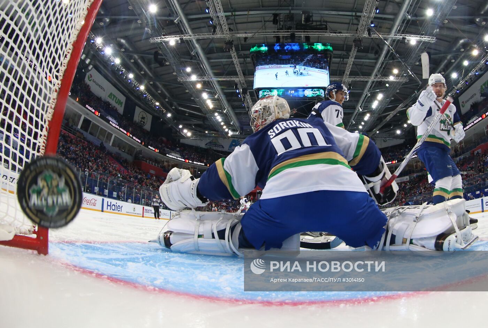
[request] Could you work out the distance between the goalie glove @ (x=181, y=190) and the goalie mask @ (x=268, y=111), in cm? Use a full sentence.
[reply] Measured point to point, the goalie glove @ (x=181, y=190) and the goalie mask @ (x=268, y=111) are 71.0 centimetres apart.
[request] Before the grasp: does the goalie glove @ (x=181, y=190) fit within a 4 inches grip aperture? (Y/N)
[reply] N
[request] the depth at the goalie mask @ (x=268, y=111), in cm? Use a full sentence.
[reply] From where the picture was taken, the goalie mask @ (x=268, y=111) is about 199.1 centimetres away.
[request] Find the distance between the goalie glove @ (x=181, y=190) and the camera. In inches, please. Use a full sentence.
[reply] The goalie glove @ (x=181, y=190) lies at roughly 81.4 inches from the camera.
